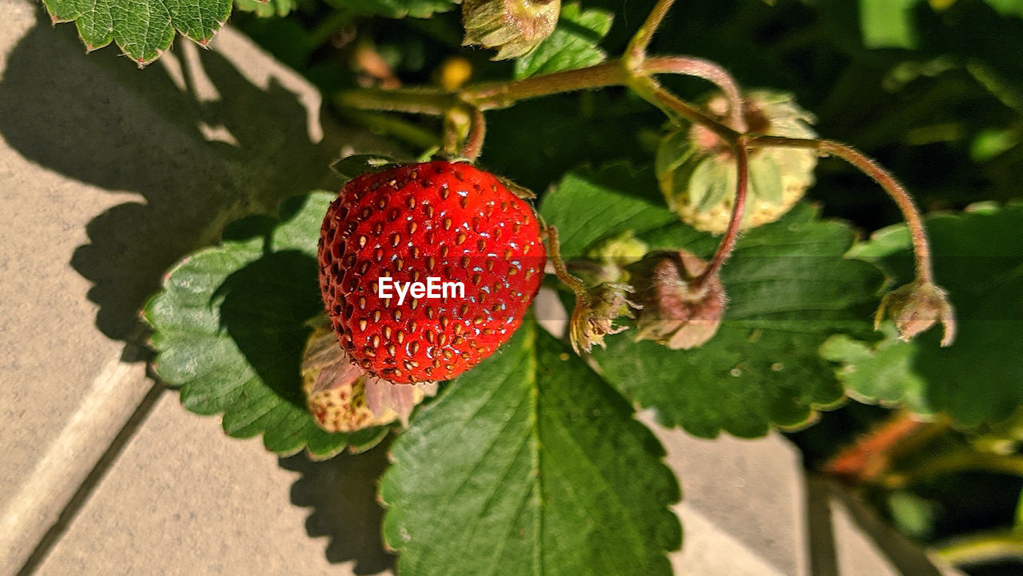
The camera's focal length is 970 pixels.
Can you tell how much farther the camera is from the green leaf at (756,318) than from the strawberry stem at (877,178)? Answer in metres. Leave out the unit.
0.021

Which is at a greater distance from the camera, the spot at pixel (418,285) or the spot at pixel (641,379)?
spot at pixel (641,379)

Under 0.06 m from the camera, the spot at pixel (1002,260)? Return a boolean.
False

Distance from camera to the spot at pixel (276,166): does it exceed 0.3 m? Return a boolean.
False

